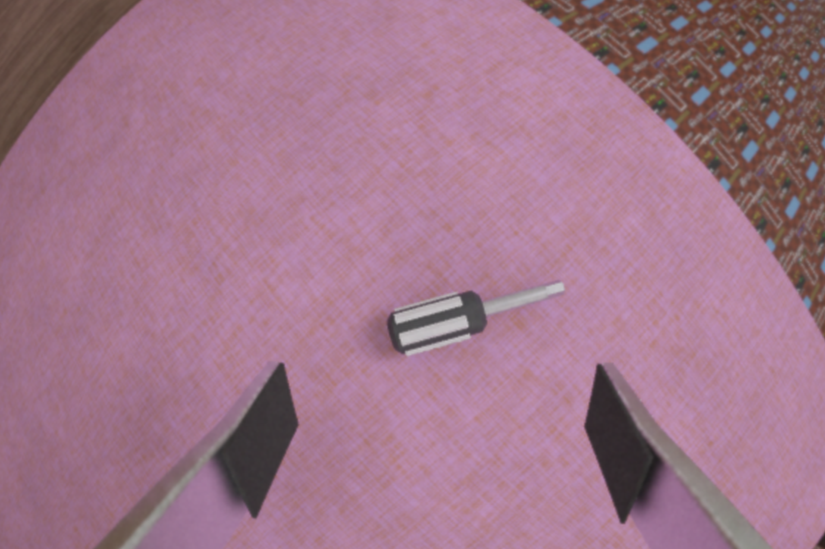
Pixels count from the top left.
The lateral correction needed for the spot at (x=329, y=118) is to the left.
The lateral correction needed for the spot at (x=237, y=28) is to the left.
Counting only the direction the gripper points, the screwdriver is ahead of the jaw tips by 0.09 m.
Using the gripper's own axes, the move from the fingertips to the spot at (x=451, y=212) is 0.00 m to the right, 0.03 m up and 0.14 m forward.
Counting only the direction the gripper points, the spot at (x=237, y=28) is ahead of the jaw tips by 0.21 m.
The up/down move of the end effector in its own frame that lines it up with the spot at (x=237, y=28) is 0.17 m up.
